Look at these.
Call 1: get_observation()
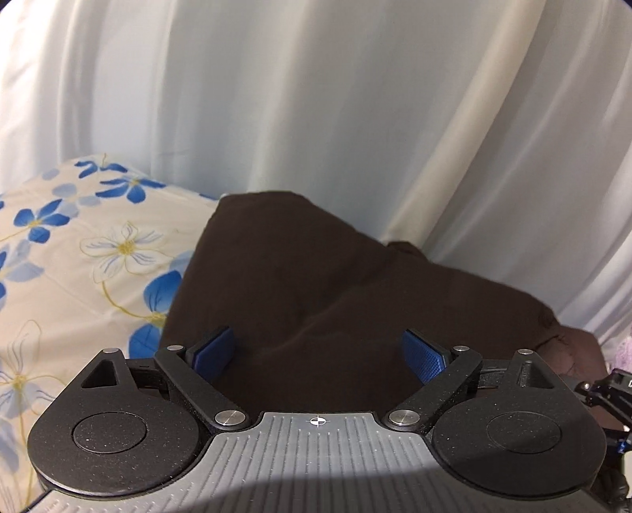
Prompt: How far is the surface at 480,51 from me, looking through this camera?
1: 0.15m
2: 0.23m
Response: 2

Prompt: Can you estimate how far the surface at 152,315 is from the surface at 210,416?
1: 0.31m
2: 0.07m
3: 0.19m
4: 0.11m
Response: 3

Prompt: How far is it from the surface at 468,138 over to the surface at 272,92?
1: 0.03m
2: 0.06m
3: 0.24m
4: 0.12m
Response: 3

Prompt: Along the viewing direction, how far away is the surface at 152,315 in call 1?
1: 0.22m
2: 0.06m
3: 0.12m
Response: 1

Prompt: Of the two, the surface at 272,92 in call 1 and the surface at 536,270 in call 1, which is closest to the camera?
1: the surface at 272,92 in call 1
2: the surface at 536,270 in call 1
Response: 1

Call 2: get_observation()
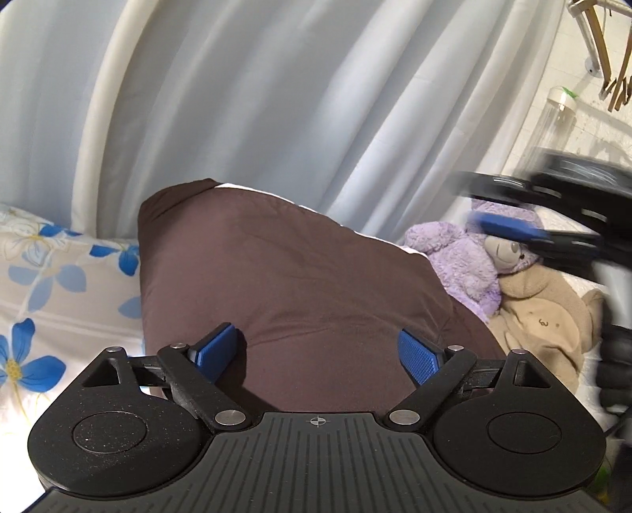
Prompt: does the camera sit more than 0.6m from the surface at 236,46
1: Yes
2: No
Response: 2

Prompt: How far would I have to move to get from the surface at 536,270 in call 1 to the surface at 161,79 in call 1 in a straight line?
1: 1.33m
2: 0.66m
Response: 2

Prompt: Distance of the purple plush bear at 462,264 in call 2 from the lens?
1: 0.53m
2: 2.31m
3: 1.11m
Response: 1

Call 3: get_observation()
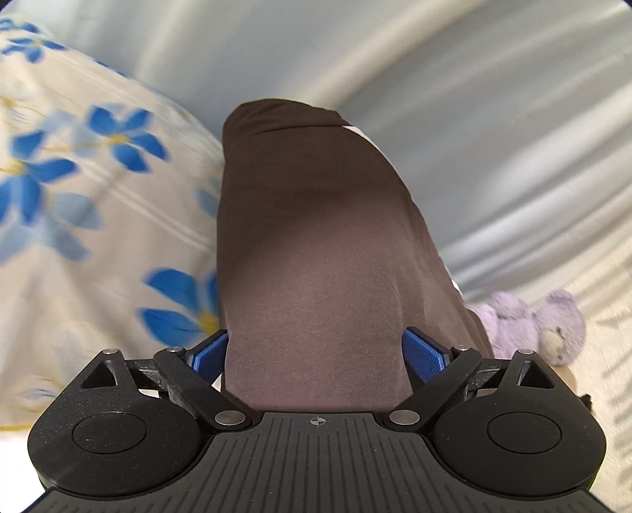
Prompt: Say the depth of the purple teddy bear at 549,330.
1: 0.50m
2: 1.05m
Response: 1

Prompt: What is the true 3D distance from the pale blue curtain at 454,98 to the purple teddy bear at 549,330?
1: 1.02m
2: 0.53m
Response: 2

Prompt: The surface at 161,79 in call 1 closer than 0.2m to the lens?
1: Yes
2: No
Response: 2

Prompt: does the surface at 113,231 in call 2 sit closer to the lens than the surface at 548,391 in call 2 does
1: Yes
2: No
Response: 2

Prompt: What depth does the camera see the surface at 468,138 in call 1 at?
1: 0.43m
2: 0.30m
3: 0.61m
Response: 2

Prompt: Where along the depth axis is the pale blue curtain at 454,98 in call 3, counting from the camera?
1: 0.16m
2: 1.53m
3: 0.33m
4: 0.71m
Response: 3

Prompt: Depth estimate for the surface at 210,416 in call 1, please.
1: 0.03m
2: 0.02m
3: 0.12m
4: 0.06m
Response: 4

